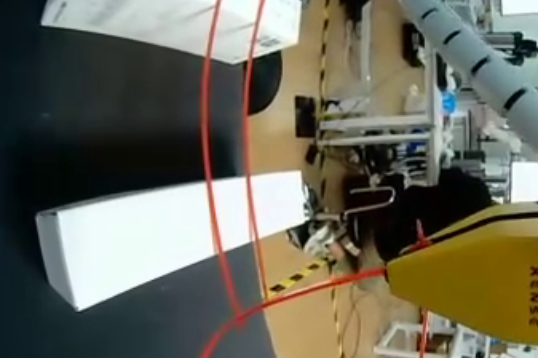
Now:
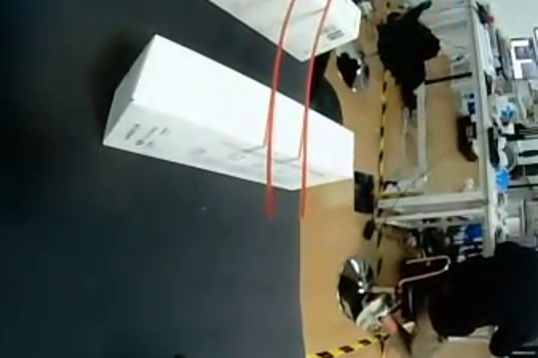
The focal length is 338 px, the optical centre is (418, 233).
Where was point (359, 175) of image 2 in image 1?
[300, 99]
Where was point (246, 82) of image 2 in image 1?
[180, 193]
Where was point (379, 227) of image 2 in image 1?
[321, 149]
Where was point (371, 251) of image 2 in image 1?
[314, 175]
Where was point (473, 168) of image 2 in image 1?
[418, 76]
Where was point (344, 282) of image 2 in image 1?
hidden
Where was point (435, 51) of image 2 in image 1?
out of view
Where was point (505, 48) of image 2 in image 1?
out of view
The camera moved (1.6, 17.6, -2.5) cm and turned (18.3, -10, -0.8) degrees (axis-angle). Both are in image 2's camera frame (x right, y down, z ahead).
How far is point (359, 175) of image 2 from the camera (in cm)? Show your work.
In image 1: (300, 99)
Lens distortion: too large to triangulate
Depth by eye ≈ 195.9 cm
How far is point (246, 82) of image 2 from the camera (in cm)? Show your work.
In image 1: (180, 193)
Lens distortion: too large to triangulate
Depth by eye ≈ 25.4 cm
